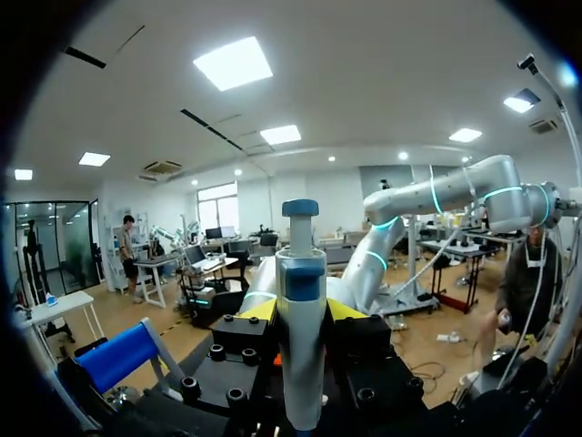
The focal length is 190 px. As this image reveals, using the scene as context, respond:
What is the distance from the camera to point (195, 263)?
6.649 ft

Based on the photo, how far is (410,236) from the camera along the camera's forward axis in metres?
2.153

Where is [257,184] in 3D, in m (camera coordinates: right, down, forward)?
(-1.227, -1.252, 5.408)

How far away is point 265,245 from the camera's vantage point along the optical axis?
8.862ft

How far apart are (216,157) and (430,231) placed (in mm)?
5437

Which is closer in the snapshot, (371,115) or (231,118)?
(231,118)

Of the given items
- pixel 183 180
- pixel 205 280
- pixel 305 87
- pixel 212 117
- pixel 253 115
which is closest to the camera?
pixel 305 87

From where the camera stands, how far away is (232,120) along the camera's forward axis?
2.280m

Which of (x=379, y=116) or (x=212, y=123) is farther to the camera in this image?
(x=379, y=116)

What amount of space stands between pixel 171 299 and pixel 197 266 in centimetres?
159.2

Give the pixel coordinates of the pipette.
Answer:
[300, 301]

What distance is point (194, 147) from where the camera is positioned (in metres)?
2.835

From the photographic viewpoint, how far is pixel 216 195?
5.574 metres

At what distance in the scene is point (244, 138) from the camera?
9.770ft

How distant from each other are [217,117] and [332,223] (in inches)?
157.11

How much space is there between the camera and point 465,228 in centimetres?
318.0

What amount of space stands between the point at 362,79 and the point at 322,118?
3.461ft

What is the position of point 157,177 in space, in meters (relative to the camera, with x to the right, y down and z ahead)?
(-3.510, -1.247, 3.691)
